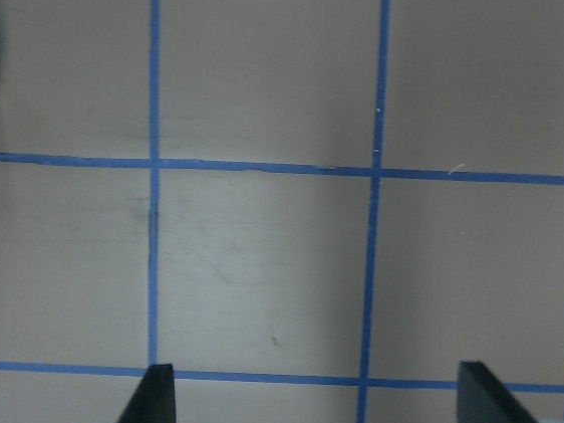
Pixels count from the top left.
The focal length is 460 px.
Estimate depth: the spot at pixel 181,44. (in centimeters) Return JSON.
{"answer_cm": 49}

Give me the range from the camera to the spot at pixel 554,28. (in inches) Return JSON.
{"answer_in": 19}

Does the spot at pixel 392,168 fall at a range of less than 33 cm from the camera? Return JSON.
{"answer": false}

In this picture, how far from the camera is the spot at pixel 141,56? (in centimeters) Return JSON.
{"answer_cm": 49}

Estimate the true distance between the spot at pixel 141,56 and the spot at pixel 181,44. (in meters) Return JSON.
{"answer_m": 0.04}

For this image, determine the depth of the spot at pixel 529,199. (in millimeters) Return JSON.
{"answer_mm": 510}

